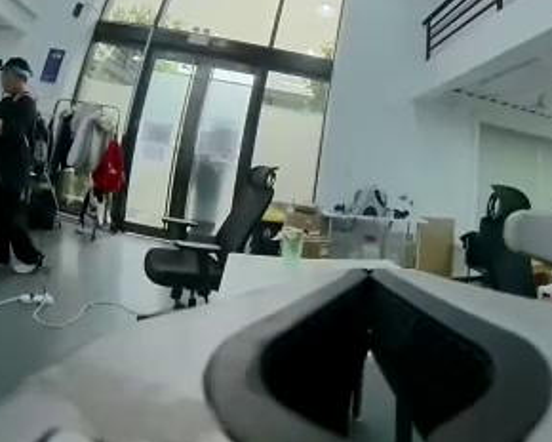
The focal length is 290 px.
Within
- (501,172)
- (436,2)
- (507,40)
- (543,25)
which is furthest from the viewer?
(501,172)

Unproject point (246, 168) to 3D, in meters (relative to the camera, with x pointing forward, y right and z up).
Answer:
(3.722, -0.386, 0.647)

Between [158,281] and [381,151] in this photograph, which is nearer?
[158,281]

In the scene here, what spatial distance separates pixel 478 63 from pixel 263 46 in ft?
8.907

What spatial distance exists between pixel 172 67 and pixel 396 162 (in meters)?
3.267

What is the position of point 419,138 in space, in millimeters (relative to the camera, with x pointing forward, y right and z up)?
(3368, 1883, 1030)

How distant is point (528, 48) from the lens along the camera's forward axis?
57.06 inches

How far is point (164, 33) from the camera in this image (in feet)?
11.002

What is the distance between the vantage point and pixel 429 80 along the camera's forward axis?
2843 mm

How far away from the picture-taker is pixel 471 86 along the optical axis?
287.7 cm

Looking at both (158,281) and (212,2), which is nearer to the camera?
(158,281)

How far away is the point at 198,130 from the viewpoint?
3667mm

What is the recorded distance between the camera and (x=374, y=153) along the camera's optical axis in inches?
134.86

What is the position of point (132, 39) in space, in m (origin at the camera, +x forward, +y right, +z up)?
(3.385, -2.110, 2.259)

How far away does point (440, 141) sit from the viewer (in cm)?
336.9

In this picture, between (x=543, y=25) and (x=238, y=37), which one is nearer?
(x=543, y=25)

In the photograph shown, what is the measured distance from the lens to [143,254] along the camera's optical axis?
3310 millimetres

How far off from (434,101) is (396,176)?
3.981ft

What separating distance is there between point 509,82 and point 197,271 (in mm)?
3776

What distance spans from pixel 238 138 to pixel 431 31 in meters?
3.067

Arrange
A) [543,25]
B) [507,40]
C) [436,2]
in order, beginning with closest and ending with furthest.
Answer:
[543,25], [507,40], [436,2]

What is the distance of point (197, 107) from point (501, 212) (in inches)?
142.14

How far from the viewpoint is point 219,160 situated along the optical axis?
3729 millimetres
